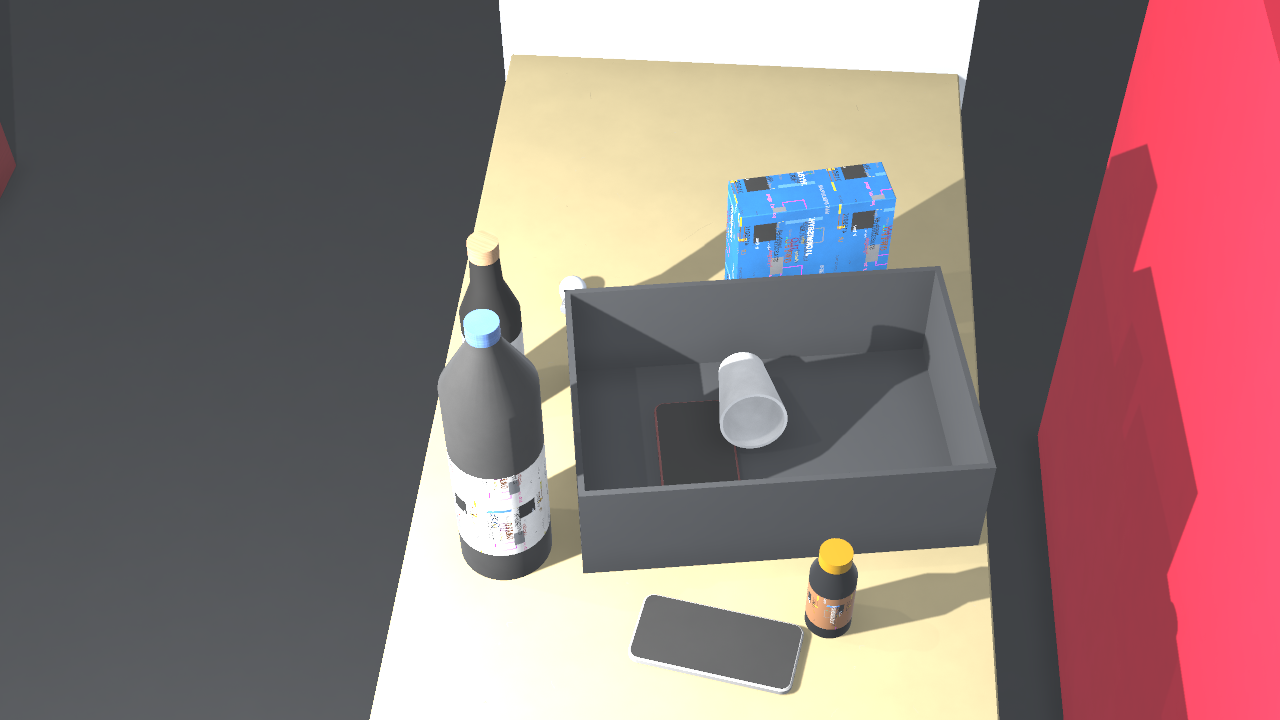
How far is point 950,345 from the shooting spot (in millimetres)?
1683

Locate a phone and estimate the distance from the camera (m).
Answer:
(716, 644), 1.566 m

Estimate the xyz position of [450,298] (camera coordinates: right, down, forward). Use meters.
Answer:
(-0.316, -0.102, 2.859)

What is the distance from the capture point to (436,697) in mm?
1542

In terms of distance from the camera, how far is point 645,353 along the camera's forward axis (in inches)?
70.28

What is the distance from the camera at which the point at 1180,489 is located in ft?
5.810

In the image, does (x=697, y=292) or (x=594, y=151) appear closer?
(x=697, y=292)

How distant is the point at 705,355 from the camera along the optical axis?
5.888 ft

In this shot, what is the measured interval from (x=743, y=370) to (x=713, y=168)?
37.6 cm

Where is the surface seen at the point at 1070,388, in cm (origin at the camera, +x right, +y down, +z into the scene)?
(60.3, 4.0, 240.3)

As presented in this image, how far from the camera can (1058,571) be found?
2416mm

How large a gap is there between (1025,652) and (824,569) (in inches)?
38.44

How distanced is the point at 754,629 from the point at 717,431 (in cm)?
23.5

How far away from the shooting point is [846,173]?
1.701 metres

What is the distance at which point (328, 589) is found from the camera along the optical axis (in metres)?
2.472

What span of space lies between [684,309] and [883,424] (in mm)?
234

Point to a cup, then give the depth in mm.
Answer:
[750,412], 1748 mm

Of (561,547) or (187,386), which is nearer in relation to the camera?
(561,547)
